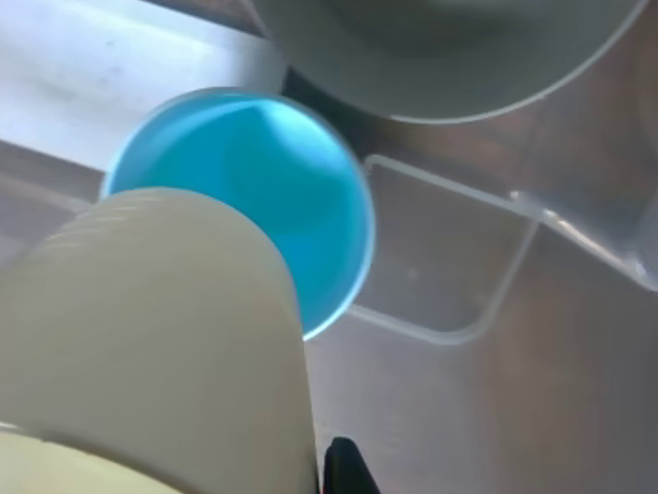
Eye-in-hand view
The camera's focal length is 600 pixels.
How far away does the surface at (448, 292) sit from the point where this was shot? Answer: 10.5 inches
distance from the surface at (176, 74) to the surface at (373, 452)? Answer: 7.9 inches
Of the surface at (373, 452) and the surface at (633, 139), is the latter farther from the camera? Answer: no
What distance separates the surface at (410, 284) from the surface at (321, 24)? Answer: 4.6 inches
